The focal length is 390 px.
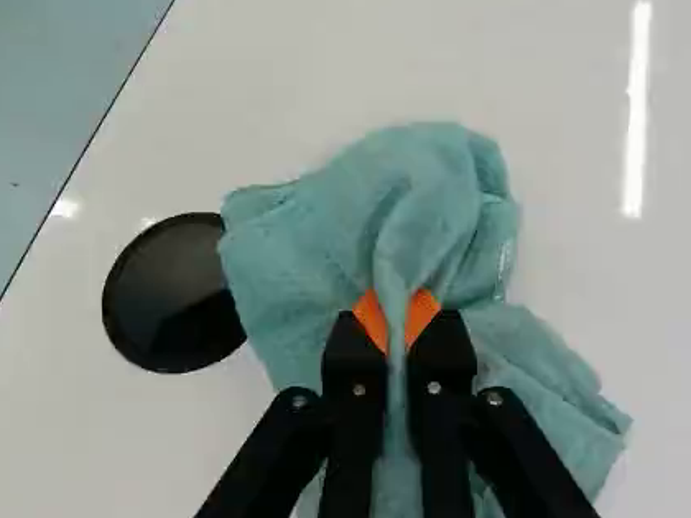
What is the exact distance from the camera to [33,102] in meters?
1.233

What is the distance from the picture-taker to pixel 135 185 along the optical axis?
0.839 feet

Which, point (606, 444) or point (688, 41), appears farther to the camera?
point (688, 41)

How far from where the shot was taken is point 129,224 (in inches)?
9.75

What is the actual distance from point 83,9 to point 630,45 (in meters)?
1.664

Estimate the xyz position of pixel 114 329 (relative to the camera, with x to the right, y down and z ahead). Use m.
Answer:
(-0.122, 0.037, 0.228)

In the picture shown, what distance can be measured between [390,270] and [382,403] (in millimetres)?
47

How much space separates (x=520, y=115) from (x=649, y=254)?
0.391 ft

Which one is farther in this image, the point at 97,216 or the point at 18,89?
the point at 18,89

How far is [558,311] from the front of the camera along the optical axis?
0.211 metres

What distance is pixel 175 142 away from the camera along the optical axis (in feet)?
0.863

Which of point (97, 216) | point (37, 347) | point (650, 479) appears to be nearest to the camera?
point (650, 479)

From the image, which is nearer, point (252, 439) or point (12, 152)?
point (252, 439)

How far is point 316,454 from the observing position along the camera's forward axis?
5.12 inches

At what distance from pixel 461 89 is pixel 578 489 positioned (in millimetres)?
242

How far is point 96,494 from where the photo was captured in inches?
8.10

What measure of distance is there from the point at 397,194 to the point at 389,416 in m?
0.088

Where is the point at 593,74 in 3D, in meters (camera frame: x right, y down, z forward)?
(0.178, -0.133, 0.256)

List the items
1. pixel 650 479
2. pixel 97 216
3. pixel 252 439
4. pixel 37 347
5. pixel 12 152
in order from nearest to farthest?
pixel 252 439 → pixel 650 479 → pixel 37 347 → pixel 97 216 → pixel 12 152

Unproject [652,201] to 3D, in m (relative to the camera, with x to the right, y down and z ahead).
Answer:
(0.194, -0.036, 0.225)

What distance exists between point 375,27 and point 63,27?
1508 mm

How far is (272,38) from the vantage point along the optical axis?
285 mm

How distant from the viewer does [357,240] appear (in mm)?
167
